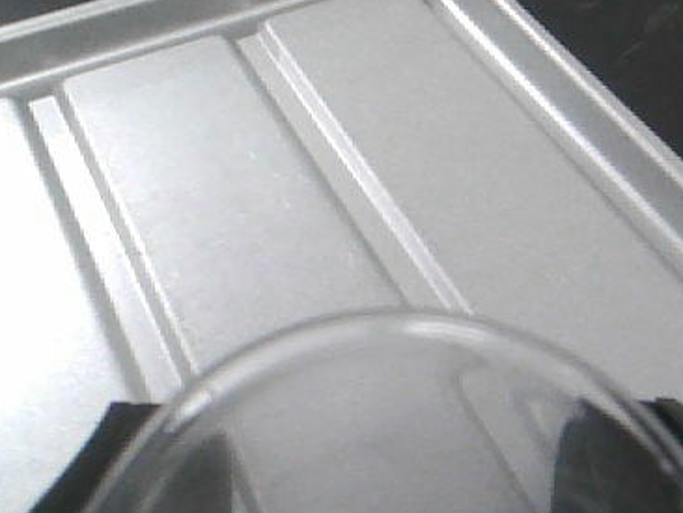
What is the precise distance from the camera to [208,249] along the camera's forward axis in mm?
158

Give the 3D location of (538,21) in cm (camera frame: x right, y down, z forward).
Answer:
(4.3, -5.2, 20.0)

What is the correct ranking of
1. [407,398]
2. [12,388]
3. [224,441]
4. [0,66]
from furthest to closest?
[0,66]
[407,398]
[12,388]
[224,441]

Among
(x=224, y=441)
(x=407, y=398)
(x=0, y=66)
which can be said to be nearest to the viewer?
(x=224, y=441)

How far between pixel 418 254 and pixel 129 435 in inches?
2.56

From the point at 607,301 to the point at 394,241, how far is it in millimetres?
37

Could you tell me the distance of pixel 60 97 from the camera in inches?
7.17

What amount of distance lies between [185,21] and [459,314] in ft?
0.297

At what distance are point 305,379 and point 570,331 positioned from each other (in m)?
0.043

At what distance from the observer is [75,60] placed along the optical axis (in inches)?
7.41

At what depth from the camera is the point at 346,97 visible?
181mm

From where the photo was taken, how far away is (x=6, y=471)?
0.133m

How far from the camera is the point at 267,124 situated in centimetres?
17.7

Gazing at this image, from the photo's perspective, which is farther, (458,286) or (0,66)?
(0,66)

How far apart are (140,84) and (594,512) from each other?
119 millimetres

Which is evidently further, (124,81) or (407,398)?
(124,81)

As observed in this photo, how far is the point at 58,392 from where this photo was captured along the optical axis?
0.141m

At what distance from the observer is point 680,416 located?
104 millimetres

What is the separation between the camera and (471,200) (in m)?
0.164

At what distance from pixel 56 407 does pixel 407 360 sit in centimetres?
6.2

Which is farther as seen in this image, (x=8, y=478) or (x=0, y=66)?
(x=0, y=66)

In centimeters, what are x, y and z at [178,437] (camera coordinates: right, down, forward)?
(-1.9, 2.1, 10.9)

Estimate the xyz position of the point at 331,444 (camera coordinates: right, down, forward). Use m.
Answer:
(-0.001, 0.029, 0.144)
